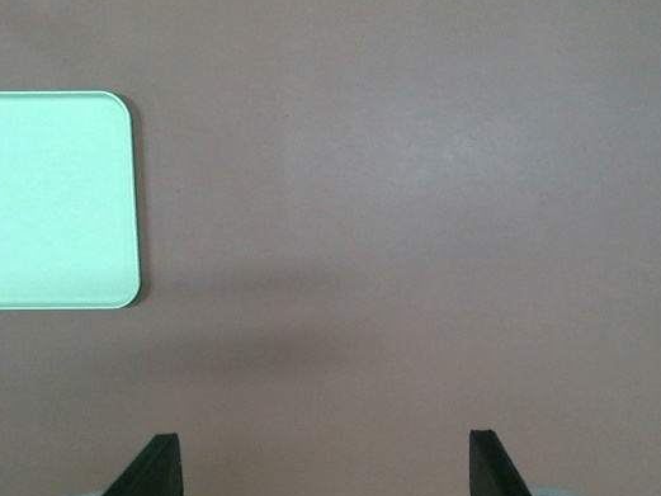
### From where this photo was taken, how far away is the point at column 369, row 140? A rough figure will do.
It's roughly 0.60 m from the lens.

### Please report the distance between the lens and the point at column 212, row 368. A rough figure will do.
Around 0.63 m.

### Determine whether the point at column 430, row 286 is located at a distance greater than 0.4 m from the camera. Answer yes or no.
Yes

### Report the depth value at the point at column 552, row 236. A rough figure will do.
I'd say 0.59 m.

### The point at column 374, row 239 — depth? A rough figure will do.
Close to 0.61 m.

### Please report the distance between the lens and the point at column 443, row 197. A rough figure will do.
Approximately 0.60 m.

